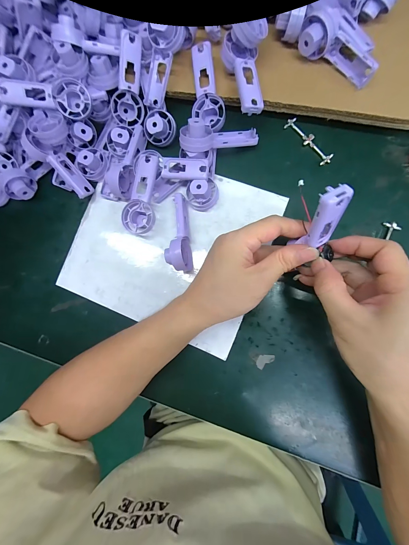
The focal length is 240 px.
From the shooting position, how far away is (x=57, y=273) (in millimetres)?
320

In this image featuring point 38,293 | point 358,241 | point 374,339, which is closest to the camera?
point 374,339

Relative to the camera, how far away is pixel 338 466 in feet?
0.847

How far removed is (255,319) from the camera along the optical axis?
0.934 feet

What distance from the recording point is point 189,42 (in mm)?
294

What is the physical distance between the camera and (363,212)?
0.278 meters

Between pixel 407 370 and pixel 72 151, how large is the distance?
426mm

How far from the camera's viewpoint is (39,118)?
284 millimetres

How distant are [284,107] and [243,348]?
289 millimetres

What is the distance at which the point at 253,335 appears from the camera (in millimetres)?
284

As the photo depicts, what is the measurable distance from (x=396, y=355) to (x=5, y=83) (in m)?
0.455

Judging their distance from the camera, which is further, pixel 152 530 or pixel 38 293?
pixel 38 293

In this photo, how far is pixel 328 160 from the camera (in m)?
0.286

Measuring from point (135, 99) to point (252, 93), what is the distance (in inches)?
5.94

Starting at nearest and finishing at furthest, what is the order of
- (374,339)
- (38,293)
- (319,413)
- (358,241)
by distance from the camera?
(374,339) < (358,241) < (319,413) < (38,293)

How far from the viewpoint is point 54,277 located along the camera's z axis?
321 millimetres

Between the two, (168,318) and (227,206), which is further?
(227,206)

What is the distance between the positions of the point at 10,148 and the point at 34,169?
35mm

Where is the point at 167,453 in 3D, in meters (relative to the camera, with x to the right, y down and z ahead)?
(-0.044, 0.218, 0.285)

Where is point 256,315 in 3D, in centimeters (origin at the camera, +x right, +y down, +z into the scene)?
(6.2, 5.2, 28.5)

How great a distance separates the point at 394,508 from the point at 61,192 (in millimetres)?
507

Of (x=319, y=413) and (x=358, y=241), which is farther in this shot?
(x=319, y=413)

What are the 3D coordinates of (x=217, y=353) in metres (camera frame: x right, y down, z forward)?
(0.016, 0.098, 0.285)
